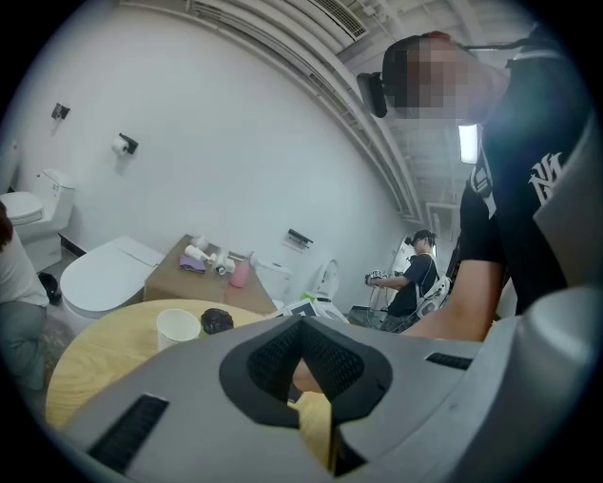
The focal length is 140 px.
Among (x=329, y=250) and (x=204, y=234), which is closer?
(x=204, y=234)

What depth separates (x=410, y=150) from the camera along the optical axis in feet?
4.747

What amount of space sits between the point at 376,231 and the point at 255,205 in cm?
194.1

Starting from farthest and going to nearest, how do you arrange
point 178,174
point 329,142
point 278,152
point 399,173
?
1. point 399,173
2. point 329,142
3. point 278,152
4. point 178,174

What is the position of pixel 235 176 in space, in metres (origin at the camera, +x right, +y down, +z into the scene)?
(-0.524, -0.520, 1.022)

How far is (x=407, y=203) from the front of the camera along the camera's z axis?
2.054m

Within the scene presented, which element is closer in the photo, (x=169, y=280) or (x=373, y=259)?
(x=169, y=280)

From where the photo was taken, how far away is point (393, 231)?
2581mm

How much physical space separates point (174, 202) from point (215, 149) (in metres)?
0.506

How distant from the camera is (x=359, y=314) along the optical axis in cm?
252.8

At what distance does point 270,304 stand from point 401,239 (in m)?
3.347

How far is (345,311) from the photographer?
239.5 cm

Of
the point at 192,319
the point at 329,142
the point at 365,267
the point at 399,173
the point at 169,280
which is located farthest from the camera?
the point at 365,267

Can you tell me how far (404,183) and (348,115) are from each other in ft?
4.132

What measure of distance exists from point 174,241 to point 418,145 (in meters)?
2.773

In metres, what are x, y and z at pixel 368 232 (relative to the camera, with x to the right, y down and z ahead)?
(1.038, -0.141, 2.098)

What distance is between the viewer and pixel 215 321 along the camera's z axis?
27.0 cm

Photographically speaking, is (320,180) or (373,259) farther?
(373,259)

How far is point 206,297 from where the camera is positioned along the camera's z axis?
0.484 m

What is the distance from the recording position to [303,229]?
4.862 feet

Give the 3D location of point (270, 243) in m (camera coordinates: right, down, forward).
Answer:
(-0.292, 0.023, 1.330)

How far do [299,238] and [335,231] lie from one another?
0.519 metres

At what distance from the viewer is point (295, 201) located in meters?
1.347
